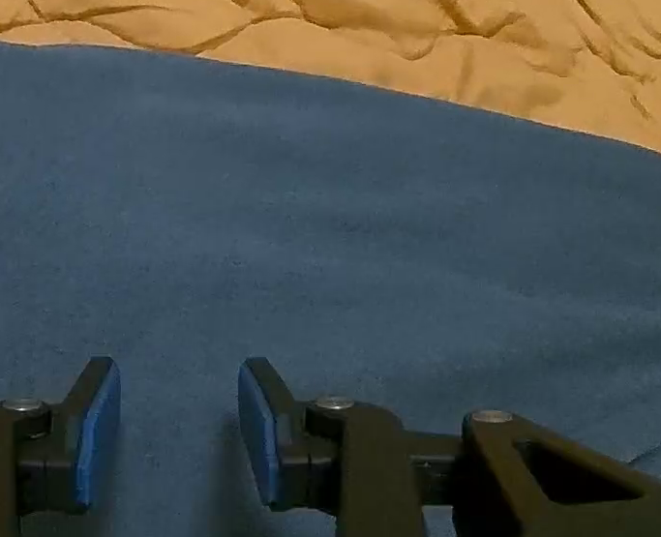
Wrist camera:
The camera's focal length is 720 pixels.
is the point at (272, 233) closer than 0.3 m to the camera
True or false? true
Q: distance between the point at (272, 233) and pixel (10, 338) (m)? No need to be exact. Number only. 0.08
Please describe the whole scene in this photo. A dark robot gripper with two blue-padded fingers reaches in from the bottom of the view, with nothing between the fingers. Below it is a wide stretch of plain blue fabric. Along the top edge is a wrinkled yellow-orange cloth.
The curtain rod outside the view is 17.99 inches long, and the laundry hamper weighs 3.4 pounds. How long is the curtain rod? 17.99 inches
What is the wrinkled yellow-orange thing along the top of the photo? A piece of fabric, perhaps a bedspread
